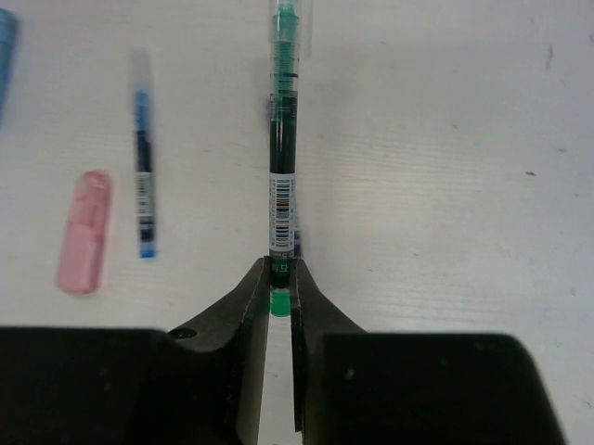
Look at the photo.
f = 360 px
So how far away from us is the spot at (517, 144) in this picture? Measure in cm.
21.4 cm

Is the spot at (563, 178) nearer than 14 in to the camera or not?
yes

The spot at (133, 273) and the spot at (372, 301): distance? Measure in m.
0.164 m

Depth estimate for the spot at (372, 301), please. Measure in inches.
9.0 in

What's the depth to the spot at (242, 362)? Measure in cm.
7.5 cm

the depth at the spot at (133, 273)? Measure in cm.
25.3 cm

